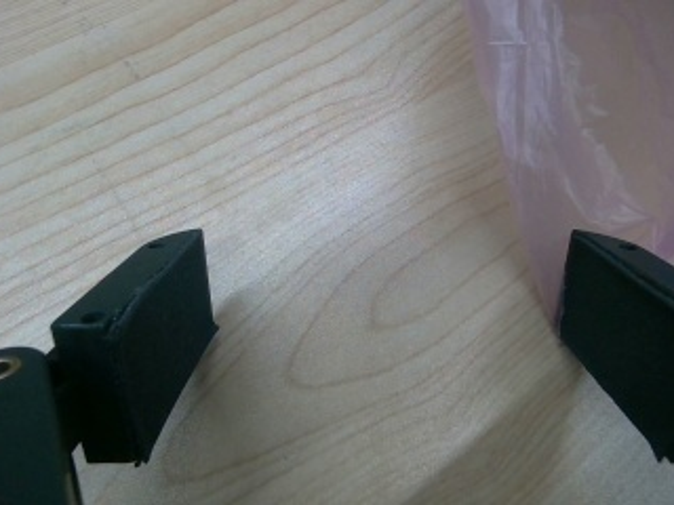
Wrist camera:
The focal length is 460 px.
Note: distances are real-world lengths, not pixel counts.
Quick check: how far is the spot at pixel 481,339 from the spot at pixel 241,156?
Answer: 7.7cm
Need depth of the spot at pixel 449,386 from the camera.
Answer: 9.6cm
Which is farther away in this picture, the spot at pixel 647,396 or the spot at pixel 481,339?
Answer: the spot at pixel 481,339
Please tell me the depth of the spot at pixel 241,156 as seen from the camera.
Answer: 12.4cm
Could you check if the spot at pixel 93,154 is closer to the camera than 30cm? Write 1 for yes and 0 for no.
Answer: 1
